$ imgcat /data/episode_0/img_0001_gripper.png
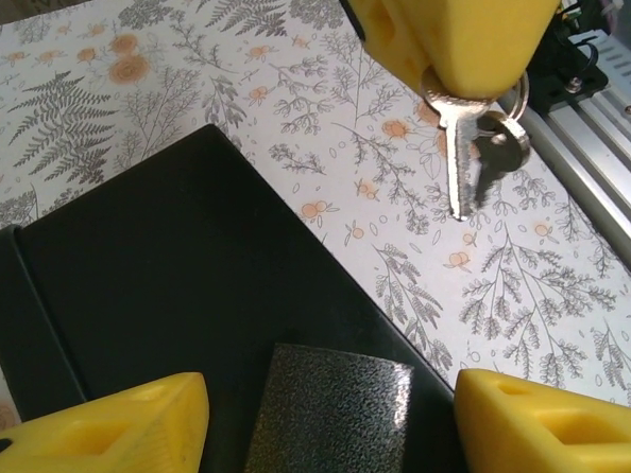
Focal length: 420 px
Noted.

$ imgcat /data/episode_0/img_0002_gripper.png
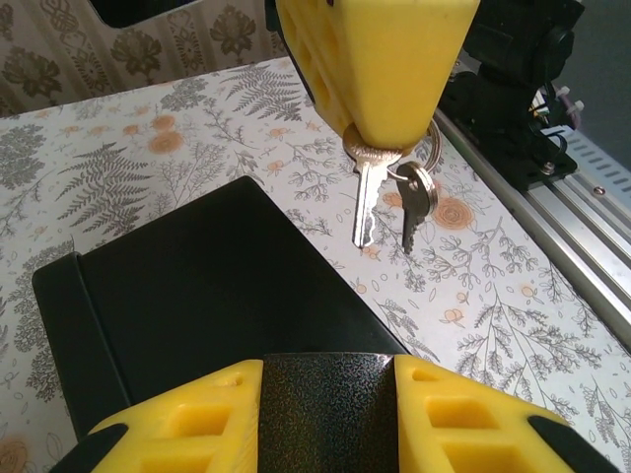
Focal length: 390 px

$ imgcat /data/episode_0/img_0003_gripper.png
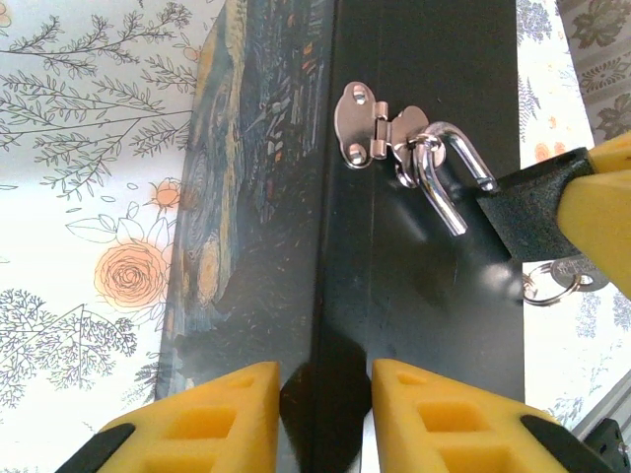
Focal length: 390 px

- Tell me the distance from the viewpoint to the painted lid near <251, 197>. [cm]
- 12.9 centimetres.
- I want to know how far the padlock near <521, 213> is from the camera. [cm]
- 11.7 centimetres.
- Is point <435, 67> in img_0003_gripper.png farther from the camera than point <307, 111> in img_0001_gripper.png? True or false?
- False.
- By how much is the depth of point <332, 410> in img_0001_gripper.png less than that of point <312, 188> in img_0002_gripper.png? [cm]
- 30.6 centimetres.
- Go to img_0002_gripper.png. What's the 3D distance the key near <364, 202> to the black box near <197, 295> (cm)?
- 6.7 centimetres.
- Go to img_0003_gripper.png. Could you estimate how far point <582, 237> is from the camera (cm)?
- 10.0 centimetres.
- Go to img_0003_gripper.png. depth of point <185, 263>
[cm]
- 20.0 centimetres.
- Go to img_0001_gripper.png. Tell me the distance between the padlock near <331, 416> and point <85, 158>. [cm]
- 36.5 centimetres.
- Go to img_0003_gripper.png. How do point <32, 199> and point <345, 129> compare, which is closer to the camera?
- Point <345, 129>.
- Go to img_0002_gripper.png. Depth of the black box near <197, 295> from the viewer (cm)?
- 12.5 centimetres.
